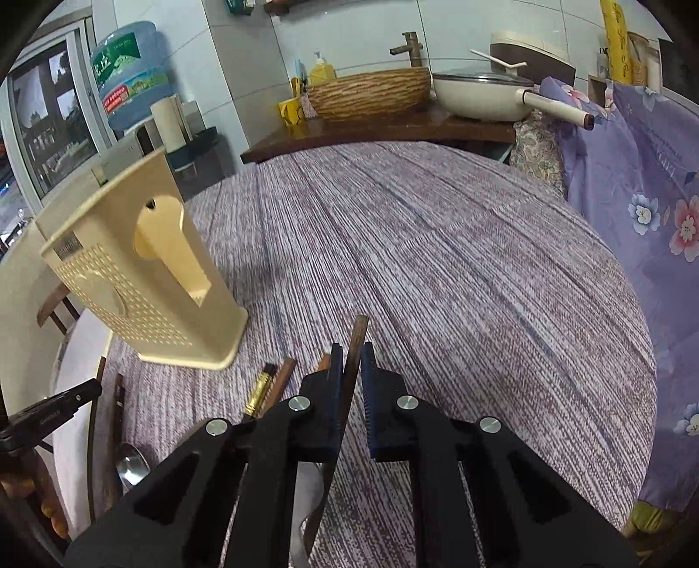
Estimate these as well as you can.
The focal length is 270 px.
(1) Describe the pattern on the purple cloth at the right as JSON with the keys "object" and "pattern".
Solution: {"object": "purple cloth", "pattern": "floral"}
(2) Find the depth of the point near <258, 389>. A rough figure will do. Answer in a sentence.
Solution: The range from the camera to the point near <258, 389> is 6 inches.
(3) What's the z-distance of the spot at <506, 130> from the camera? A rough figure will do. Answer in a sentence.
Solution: The distance between the camera and the spot at <506, 130> comes out to 19 inches.
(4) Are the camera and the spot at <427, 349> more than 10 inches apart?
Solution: No.
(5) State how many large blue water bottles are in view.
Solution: Just one.
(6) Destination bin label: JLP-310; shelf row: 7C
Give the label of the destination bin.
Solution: The destination bin label is JLP-310.
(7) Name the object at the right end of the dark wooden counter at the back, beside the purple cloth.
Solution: It is a light-coloured pan with a lid and a long handle.
